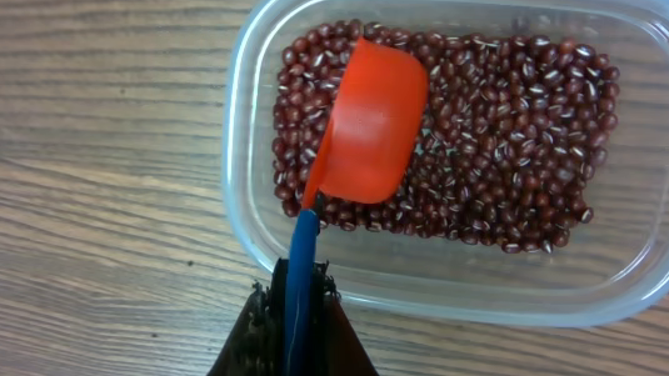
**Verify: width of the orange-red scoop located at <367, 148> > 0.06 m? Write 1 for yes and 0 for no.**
0

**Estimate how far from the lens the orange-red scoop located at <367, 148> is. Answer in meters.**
0.152 m.

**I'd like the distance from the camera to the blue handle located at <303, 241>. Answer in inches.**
3.5 in.

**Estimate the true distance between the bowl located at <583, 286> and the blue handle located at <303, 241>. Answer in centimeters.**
18.9 cm.

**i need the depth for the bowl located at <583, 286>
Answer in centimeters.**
20.6 cm.

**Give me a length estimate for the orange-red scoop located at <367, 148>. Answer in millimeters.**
61 mm.

